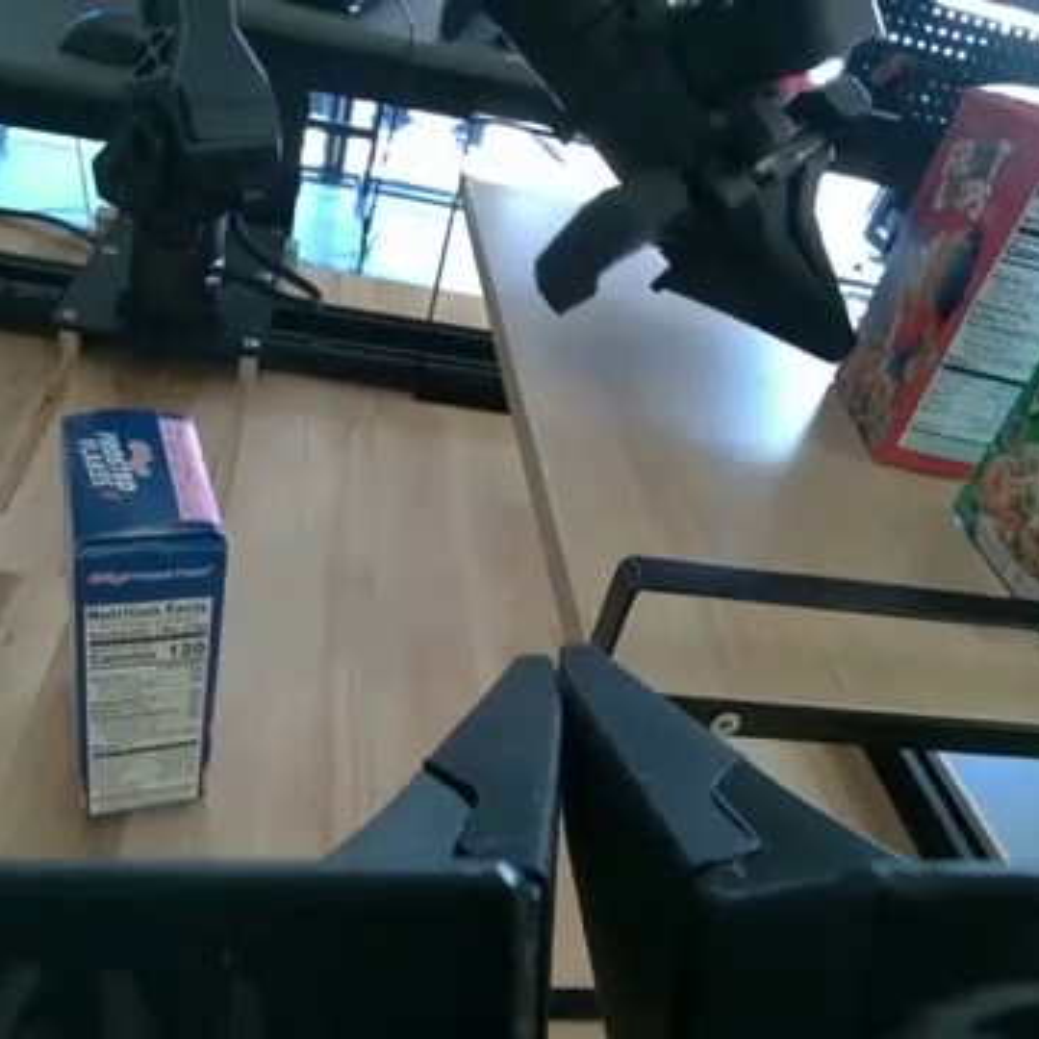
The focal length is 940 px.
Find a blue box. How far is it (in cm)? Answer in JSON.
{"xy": [145, 575], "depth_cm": 26.8}
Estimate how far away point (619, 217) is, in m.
0.31
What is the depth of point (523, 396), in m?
0.33
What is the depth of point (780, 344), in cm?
42.6
